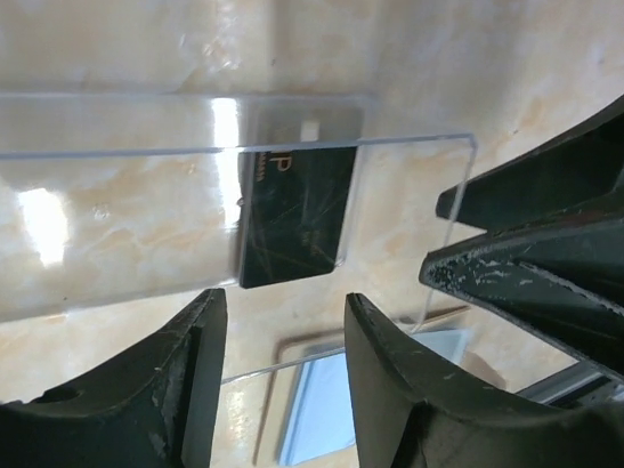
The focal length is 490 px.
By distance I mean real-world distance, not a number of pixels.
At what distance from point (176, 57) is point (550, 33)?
0.209 meters

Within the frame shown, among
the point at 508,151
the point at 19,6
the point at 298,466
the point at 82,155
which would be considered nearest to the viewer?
the point at 19,6

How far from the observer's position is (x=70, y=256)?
0.193 meters

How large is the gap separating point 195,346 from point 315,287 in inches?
6.93

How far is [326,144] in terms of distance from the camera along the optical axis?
233 millimetres

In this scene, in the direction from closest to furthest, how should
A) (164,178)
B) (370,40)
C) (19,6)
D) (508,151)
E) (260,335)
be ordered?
(19,6)
(164,178)
(370,40)
(260,335)
(508,151)

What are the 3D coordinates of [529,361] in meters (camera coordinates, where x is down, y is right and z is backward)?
(0.117, 0.198, -0.460)

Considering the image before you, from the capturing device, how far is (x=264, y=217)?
0.763ft

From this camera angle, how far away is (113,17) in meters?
0.164

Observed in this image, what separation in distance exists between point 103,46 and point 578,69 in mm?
271

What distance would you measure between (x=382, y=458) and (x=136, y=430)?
0.147ft

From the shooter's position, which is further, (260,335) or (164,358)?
(260,335)

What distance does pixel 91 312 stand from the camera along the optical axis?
0.687 ft

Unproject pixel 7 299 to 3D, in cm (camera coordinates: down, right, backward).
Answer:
(2.6, -12.2, -18.8)

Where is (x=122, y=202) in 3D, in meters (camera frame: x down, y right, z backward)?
(-0.013, -0.077, -0.195)

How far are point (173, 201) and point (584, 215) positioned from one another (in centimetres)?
15.1

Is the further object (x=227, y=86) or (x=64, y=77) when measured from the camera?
(x=227, y=86)

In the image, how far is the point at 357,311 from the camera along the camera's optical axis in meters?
0.125

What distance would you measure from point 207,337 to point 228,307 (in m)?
0.143

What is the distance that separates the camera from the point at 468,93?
26.6 centimetres

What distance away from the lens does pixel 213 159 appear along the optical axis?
0.679 feet

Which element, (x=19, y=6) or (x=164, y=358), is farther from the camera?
(x=19, y=6)

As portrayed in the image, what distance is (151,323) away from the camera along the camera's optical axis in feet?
0.748
